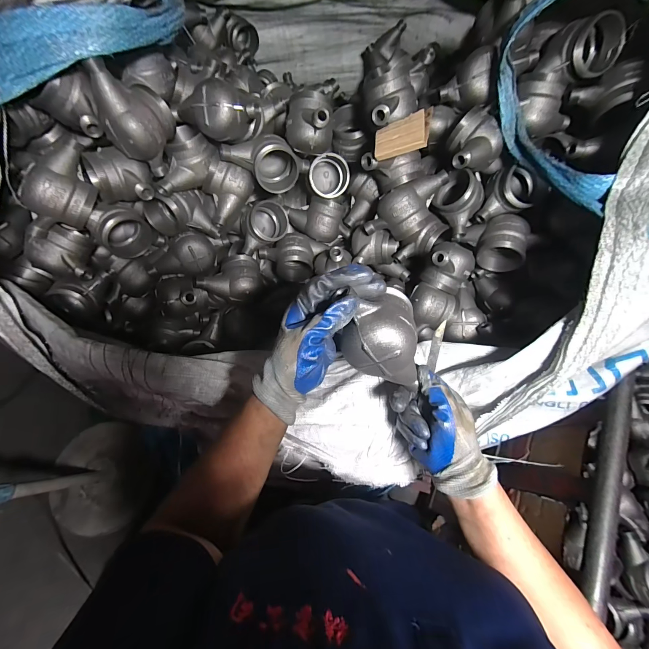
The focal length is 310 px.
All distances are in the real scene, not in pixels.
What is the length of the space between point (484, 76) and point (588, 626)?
2.294 ft

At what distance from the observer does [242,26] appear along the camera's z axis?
0.793 meters

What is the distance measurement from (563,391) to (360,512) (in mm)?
348

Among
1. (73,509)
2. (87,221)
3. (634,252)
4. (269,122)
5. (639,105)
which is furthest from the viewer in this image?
(73,509)

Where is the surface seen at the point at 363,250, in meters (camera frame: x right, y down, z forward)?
(0.078, -0.147, 0.609)

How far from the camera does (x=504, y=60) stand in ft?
1.495

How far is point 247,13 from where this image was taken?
2.599 feet

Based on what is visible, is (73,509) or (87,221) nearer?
(87,221)

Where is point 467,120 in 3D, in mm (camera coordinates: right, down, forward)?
(237, -340, 512)

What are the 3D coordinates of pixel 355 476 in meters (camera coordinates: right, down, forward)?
(0.047, 0.230, 0.465)

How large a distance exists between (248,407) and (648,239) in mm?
493

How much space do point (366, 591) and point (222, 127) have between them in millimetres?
598

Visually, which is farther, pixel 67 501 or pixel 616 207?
pixel 67 501

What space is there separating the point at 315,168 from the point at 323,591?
67.0 cm

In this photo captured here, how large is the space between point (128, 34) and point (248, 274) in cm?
35.7

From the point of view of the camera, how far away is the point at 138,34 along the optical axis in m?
0.406

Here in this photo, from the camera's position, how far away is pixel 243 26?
2.605ft

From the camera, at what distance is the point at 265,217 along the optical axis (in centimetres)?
67.3

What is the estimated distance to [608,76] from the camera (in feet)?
1.560

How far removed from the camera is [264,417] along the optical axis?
0.308 metres

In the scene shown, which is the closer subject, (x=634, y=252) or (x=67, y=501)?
(x=634, y=252)

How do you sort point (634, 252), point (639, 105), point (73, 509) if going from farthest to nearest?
point (73, 509) → point (639, 105) → point (634, 252)

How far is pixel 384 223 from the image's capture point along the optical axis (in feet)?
1.849
